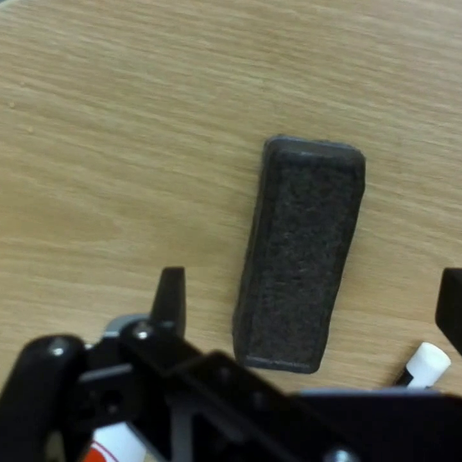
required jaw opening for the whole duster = 2.0 inches
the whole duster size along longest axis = 5.1 inches
